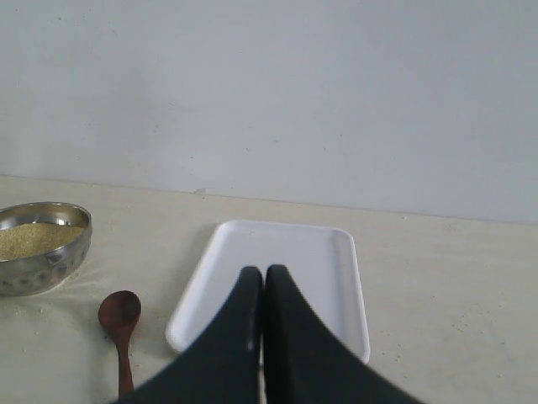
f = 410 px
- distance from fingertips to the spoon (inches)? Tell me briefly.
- roughly 14.0 inches
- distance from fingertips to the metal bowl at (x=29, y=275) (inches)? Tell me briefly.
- roughly 15.7 inches
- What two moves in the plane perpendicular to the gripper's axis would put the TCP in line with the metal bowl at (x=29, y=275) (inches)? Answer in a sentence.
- It's 9.5 inches to the left and 6.5 inches down.
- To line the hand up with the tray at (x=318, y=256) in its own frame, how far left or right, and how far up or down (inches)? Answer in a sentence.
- The alignment correction needed for the tray at (x=318, y=256) in the end effector's frame is 2.9 inches to the right and 8.3 inches down.
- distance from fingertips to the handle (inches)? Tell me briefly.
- roughly 11.8 inches
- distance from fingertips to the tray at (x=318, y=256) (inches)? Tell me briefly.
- roughly 17.4 inches
